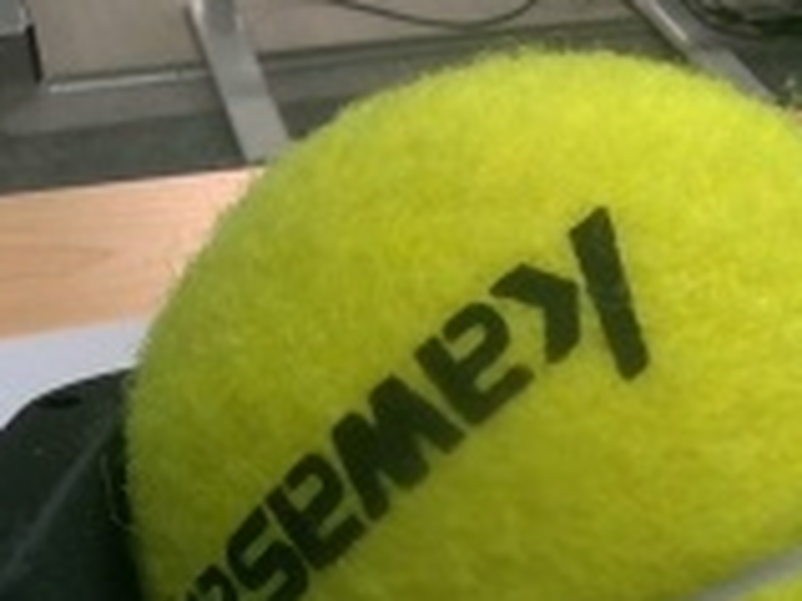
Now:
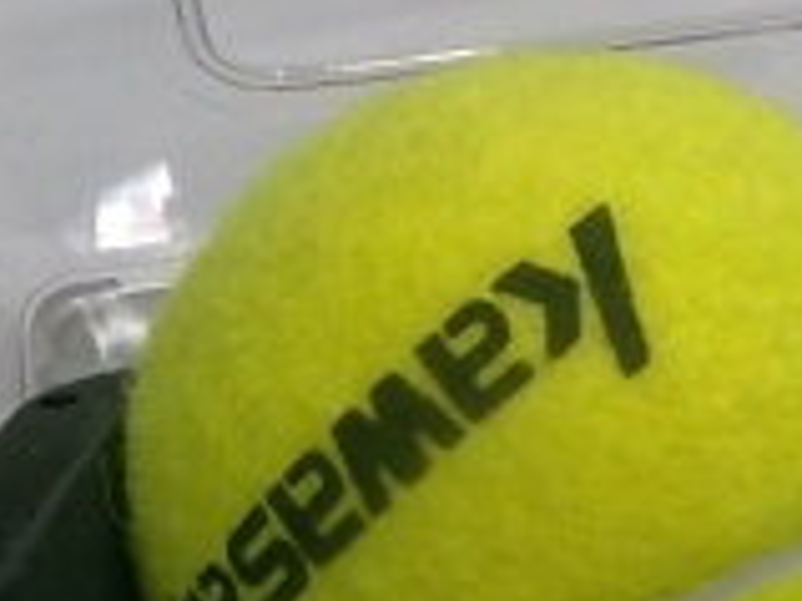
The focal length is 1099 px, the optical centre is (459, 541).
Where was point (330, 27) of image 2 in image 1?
hidden
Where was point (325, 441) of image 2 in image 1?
moved
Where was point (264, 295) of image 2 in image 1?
moved
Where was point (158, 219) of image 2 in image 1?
out of view
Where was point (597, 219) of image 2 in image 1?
moved
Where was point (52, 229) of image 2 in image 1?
out of view
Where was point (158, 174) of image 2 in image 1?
out of view
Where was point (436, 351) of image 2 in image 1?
moved
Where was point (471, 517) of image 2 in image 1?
moved
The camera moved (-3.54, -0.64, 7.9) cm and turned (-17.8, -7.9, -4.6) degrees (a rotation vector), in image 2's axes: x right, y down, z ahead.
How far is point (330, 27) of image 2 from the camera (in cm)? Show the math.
In image 1: hidden, so can't triangulate
Depth ~ 17.8 cm
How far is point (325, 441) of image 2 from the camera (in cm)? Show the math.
In image 1: it moved, so can't triangulate
Depth ~ 7.7 cm
